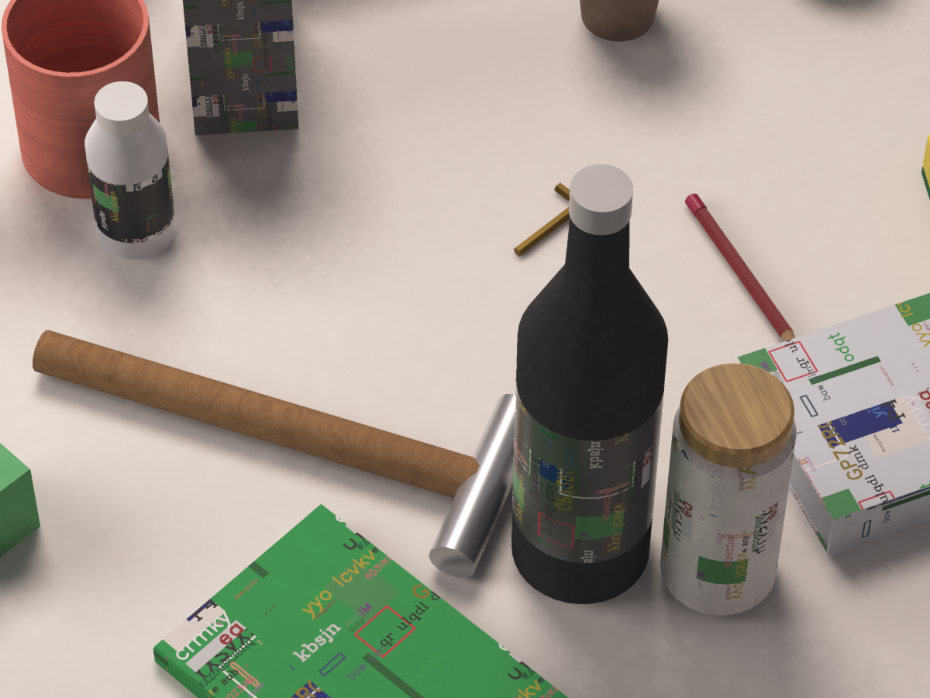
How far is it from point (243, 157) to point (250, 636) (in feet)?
1.150

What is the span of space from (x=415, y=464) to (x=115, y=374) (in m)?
0.180

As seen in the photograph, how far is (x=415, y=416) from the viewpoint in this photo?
182.0cm

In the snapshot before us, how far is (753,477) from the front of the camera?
1.634 metres

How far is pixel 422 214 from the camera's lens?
1.912 meters

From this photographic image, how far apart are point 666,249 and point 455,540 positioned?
0.259 m

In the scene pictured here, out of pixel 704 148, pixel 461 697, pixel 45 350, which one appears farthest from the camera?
pixel 704 148

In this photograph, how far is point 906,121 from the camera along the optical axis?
195.9 centimetres

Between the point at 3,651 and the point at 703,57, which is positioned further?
the point at 703,57

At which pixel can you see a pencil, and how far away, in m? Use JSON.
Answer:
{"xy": [739, 267], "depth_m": 1.877}

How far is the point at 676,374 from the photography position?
184.0 cm

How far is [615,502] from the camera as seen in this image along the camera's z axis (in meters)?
1.672

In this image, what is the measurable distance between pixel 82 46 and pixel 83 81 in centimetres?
10.0

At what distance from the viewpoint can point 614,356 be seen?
1.587 meters

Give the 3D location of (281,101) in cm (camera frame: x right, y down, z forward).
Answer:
(-11.0, -14.8, 193.1)

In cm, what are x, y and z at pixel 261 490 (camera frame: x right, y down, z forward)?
(-11.3, 7.9, 178.8)

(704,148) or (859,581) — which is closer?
(859,581)

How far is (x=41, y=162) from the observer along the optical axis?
190.4 cm
